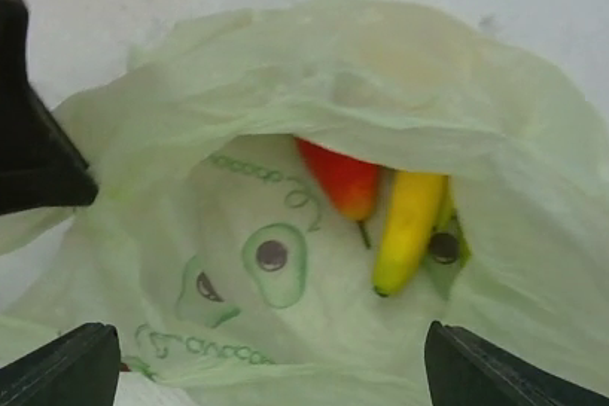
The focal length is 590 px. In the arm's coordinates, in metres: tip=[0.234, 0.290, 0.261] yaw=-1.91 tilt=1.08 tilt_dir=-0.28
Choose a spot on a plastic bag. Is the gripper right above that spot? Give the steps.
Plastic bag: pixel (323, 348)
Going straight down, the gripper lands at: (303, 357)
Offset right in the picture ≈ 0.014 m
Offset up in the picture ≈ 0.006 m
Picture right, in the arm's axes = (cos(yaw), sin(yaw)) = (cos(-1.91), sin(-1.91)) = (-0.333, -0.943)
Picture up, in the arm's axes = (-sin(yaw), cos(yaw)) = (0.943, -0.333)
Move = offset right * picture right + offset up * picture up = 0.014 * (-0.333, -0.943) + 0.006 * (0.943, -0.333) = (0.001, -0.015) m
Target = tip + move = (0.234, 0.290) + (0.001, -0.015) = (0.235, 0.275) m
Length of the move = sqrt(0.001^2 + (-0.015)^2) = 0.015 m
Lined up (within 0.02 m)? 0.015 < 0.02, so yes
